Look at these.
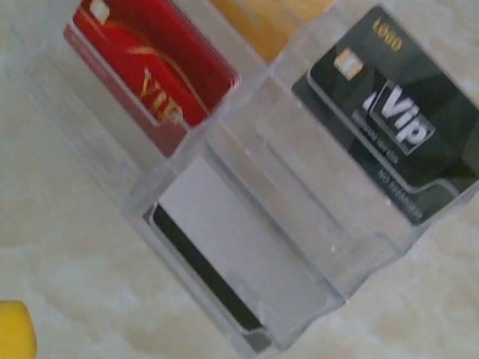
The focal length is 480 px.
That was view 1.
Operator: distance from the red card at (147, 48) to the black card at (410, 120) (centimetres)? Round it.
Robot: About 12 centimeters.
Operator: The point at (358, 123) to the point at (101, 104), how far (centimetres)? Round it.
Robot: Estimated: 14 centimeters.
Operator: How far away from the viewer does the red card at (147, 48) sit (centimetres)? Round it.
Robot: Roughly 22 centimeters from the viewpoint.
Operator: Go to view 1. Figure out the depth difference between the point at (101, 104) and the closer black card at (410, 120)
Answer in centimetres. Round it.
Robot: Just about 6 centimeters.
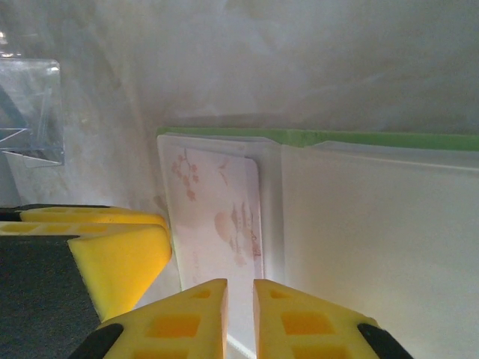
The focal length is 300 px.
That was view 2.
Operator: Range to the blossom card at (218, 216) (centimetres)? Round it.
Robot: 12 centimeters or so.
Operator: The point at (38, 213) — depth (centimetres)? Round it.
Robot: I'd say 13 centimeters.
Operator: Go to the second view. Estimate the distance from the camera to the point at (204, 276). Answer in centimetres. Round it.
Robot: It's 14 centimeters away.
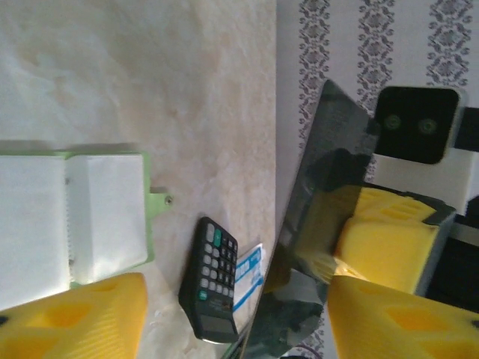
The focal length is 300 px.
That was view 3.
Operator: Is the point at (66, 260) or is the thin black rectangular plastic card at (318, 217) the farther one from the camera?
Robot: The point at (66, 260) is farther.
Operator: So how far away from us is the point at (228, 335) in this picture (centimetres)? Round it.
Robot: The point at (228, 335) sits about 38 centimeters away.
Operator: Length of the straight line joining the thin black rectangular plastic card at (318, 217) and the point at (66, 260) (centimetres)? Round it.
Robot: 19 centimeters
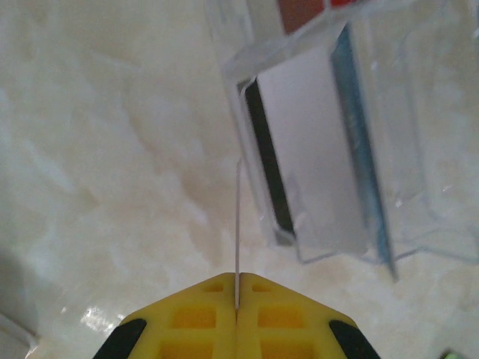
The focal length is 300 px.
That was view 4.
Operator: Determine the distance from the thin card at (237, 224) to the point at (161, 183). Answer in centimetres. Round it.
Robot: I'd say 5 centimeters.
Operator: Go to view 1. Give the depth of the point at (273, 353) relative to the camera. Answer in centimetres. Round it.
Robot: That's 24 centimeters.
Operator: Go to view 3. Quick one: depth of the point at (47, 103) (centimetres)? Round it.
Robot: Estimated at 20 centimeters.
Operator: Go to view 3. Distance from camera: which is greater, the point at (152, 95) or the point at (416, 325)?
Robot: The point at (152, 95) sits farther back.
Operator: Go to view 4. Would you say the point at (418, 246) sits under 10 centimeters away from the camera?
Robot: no
